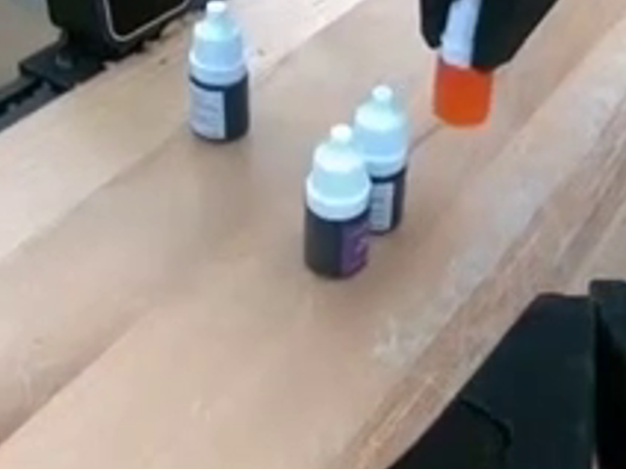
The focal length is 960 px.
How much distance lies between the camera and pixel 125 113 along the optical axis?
0.341m

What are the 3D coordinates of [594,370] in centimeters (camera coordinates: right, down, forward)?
(2.4, 1.2, 8.0)

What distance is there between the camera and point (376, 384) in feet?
0.852

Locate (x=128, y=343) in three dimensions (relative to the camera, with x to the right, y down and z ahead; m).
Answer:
(-0.047, 0.028, 0.269)

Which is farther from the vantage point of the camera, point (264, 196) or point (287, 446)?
point (264, 196)

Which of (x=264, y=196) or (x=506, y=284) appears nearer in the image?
(x=506, y=284)

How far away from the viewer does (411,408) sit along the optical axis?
254mm

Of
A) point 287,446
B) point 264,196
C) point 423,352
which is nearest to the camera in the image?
point 287,446

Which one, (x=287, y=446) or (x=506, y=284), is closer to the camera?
(x=287, y=446)

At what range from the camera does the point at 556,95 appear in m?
0.356

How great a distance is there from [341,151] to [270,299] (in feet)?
0.159

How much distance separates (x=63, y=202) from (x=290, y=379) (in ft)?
0.316

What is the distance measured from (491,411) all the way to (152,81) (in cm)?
29.8

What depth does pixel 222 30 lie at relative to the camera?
306 mm

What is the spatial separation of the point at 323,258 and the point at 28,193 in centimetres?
9.4

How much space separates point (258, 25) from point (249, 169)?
0.286ft

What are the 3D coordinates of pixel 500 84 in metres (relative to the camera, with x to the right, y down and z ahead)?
(0.072, -0.058, 0.360)

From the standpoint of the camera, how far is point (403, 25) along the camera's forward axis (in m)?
0.387

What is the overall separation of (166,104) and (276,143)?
42 mm

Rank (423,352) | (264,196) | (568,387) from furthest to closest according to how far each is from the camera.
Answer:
(264,196)
(423,352)
(568,387)

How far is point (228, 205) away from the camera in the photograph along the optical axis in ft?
1.014

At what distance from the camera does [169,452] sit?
245 mm

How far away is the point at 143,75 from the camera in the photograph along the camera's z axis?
35.7 centimetres
